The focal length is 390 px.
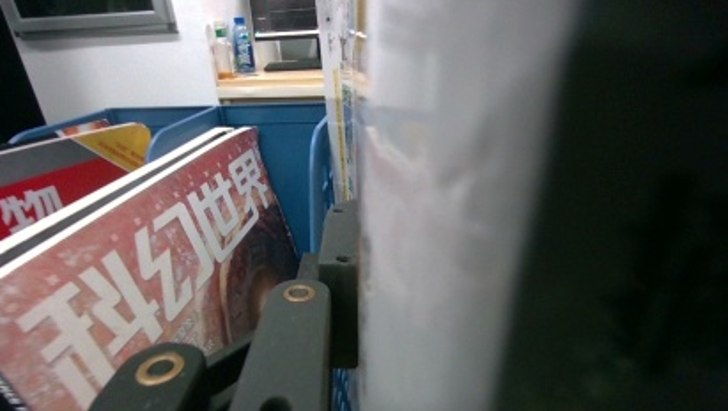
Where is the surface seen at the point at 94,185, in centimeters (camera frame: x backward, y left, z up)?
(-23.8, 16.8, 1.3)

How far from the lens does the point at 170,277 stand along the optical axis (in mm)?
165

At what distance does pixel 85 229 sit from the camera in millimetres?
131

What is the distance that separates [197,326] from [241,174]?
9.6 cm

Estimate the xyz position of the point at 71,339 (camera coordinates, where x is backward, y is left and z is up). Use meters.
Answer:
(-0.120, 0.092, -0.042)

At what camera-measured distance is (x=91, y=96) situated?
1.44 metres

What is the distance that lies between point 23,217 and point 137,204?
0.10 metres

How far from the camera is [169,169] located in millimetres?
186

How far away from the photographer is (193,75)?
1.41 meters

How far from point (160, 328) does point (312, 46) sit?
1847 millimetres

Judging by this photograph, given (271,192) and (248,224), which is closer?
(248,224)

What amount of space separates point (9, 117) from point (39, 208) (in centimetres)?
153.1

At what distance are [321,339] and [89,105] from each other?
70.11 inches

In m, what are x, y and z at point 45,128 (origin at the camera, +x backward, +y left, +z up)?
(-0.218, 0.184, 0.044)

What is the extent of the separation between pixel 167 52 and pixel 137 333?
1513mm

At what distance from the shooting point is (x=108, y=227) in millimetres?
140

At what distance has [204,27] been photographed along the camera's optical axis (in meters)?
1.36

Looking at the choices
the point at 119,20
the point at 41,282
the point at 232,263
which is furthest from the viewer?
the point at 119,20

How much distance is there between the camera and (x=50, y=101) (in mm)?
1452

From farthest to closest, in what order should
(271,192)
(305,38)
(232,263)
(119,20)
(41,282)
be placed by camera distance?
(305,38) > (119,20) > (271,192) > (232,263) > (41,282)

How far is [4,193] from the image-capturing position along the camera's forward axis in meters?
0.19

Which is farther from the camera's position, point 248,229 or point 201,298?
point 248,229

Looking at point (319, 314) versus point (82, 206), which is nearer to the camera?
point (319, 314)
